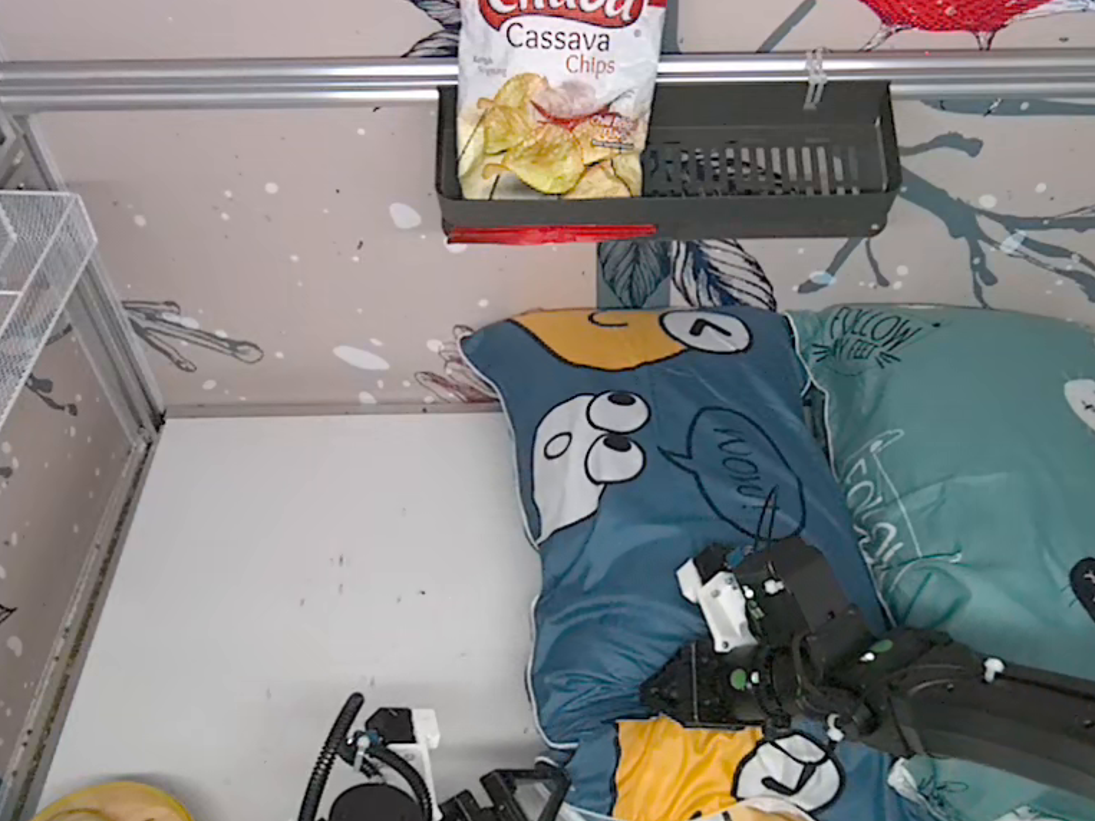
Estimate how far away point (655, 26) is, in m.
0.866
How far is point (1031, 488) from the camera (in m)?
0.935
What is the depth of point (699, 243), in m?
1.130
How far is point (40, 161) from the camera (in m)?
1.009
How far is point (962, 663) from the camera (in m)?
0.644
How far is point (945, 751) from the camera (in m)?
0.639
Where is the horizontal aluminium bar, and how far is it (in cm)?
(3, 66), 94.3 cm
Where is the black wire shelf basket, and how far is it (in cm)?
(726, 161), 108.4 cm
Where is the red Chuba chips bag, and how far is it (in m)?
(566, 2), 0.844 m
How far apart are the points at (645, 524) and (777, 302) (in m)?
0.396
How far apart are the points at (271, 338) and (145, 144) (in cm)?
25.5
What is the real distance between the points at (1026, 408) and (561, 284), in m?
0.507
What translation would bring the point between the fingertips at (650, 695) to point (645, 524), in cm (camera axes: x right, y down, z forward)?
-0.3, -14.6, 4.2
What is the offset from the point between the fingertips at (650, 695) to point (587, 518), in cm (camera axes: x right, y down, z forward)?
-5.4, -15.1, 5.8
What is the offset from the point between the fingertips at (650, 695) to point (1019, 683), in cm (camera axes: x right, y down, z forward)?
19.5, -6.4, -29.7
